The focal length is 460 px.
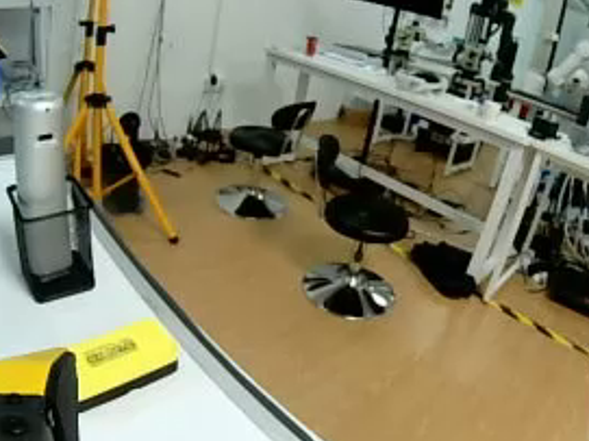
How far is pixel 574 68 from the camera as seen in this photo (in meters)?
2.35

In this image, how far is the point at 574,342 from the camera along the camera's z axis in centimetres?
165.7

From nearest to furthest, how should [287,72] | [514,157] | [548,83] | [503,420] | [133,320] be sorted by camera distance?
1. [133,320]
2. [503,420]
3. [514,157]
4. [548,83]
5. [287,72]

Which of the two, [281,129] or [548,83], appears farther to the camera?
[548,83]

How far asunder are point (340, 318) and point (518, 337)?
743mm

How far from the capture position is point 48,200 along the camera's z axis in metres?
0.40

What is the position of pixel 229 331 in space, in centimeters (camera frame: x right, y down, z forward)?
(-22.8, 38.6, 154.9)

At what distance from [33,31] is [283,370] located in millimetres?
1967

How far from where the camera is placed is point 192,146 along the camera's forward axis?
9.168ft

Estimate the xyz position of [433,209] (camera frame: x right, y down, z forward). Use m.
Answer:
(0.765, -0.051, 2.452)

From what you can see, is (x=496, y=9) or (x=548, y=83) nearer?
(x=548, y=83)

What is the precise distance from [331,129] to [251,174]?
4.286ft

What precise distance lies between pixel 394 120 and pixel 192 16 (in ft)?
6.44

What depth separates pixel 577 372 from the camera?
58.43 inches

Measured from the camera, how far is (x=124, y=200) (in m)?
2.15

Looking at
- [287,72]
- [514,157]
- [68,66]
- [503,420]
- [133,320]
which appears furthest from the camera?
[287,72]

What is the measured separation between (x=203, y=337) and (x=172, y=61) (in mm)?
2582

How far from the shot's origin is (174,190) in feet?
7.88

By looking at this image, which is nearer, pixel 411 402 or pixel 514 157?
pixel 411 402

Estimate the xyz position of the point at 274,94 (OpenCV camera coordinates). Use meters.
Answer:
(-0.156, -0.948, 3.378)

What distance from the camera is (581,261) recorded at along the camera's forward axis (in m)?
2.24

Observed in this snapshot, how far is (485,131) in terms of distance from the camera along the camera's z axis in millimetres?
1692

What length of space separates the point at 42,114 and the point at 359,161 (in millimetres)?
2558
